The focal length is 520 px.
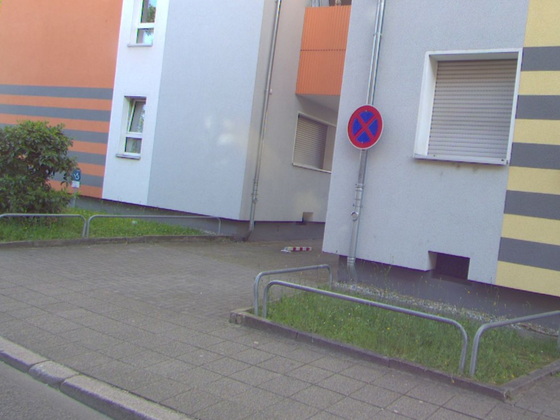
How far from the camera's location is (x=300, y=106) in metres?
13.6

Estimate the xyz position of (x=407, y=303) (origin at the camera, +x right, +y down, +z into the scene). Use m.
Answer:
(1.62, 1.13, 6.41)

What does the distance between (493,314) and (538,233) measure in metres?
1.12

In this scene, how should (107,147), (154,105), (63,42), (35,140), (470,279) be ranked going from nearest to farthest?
(470,279) → (35,140) → (154,105) → (107,147) → (63,42)

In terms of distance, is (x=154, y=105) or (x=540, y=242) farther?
(x=154, y=105)

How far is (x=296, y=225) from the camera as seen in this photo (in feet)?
48.2

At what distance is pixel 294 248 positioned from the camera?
1197 centimetres

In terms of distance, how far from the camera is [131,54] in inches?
565

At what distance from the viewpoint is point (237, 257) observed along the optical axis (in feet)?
33.3

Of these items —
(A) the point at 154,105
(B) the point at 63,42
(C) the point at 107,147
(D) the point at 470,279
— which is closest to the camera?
(D) the point at 470,279

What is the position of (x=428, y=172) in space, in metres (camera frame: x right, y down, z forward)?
(1.94, -0.47, 6.59)

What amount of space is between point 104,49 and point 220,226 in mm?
6184

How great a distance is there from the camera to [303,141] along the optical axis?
14497 millimetres

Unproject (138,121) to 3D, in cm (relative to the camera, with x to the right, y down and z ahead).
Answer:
(-369, -228, 1481)

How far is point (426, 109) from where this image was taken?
6.79 metres

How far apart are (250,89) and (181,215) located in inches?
138

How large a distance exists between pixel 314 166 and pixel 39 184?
7.20 meters

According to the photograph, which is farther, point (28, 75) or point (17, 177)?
point (28, 75)

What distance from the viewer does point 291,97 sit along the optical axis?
13.3 meters

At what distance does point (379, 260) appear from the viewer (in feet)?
23.0

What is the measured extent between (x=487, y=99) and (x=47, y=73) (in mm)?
13625

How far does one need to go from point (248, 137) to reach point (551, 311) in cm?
800

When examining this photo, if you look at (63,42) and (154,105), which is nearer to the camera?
(154,105)
